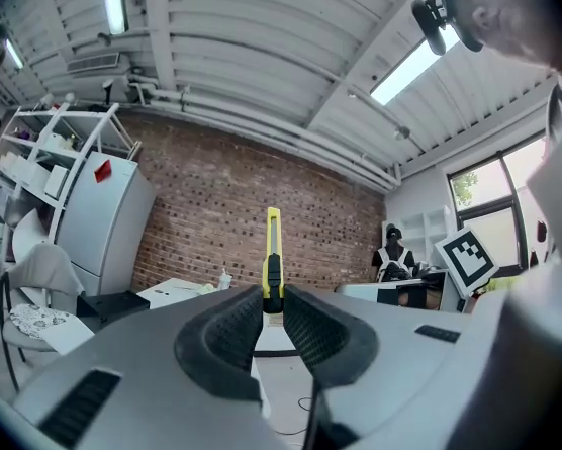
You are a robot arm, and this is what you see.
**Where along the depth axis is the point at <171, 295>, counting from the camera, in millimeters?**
759mm, roughly.

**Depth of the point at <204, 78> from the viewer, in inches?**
The depth is 47.6in.

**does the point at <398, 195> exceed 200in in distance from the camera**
Nope.

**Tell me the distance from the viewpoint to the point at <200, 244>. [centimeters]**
I'd say 140.4cm.

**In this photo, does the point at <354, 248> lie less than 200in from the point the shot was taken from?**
Yep.

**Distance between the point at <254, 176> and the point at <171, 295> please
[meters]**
Roughly 1.441m.

